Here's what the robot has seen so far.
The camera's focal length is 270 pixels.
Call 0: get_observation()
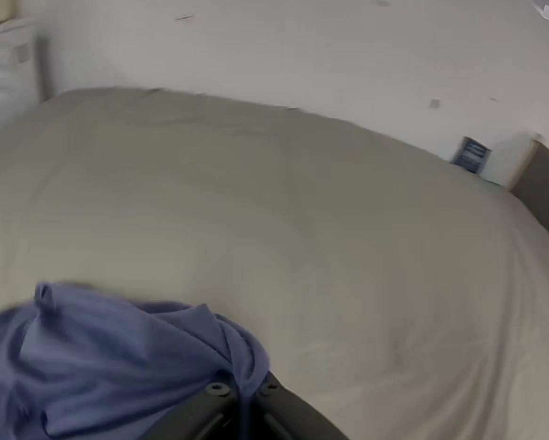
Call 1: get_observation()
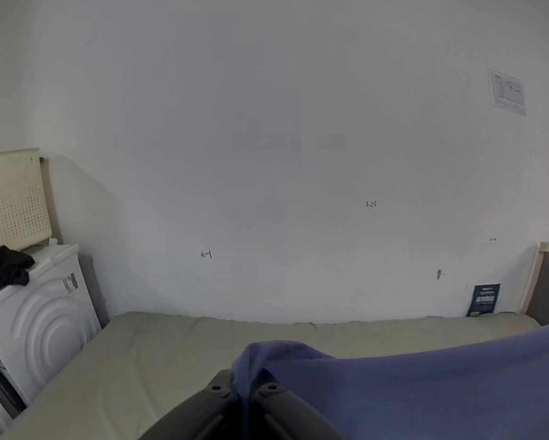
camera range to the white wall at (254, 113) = 92 cm.
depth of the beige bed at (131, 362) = 75 cm.
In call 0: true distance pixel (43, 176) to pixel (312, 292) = 46 cm.
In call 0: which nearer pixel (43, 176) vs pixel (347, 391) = Pixel (347, 391).
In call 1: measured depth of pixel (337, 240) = 101 cm.
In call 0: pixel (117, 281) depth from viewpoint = 24 cm.
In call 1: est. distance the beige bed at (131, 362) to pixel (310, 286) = 75 cm.
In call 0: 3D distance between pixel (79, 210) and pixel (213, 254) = 20 cm.
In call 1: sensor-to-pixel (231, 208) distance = 101 cm.
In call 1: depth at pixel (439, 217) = 95 cm.
